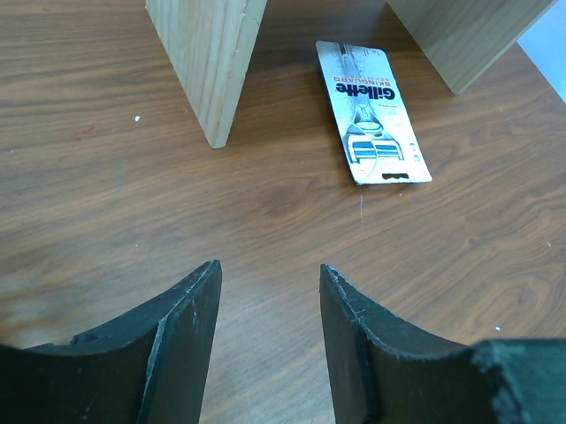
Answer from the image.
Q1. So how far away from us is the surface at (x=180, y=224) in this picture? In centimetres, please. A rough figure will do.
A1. Looks like 30 centimetres.

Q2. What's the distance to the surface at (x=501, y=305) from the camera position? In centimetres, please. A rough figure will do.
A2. 38 centimetres from the camera.

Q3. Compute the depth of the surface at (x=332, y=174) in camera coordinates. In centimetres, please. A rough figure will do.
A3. The camera is 38 centimetres from the surface at (x=332, y=174).

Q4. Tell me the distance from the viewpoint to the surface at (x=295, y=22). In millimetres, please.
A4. Around 464 millimetres.

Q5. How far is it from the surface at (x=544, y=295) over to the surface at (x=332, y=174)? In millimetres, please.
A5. Roughly 293 millimetres in a straight line.

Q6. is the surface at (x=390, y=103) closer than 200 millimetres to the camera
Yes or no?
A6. no

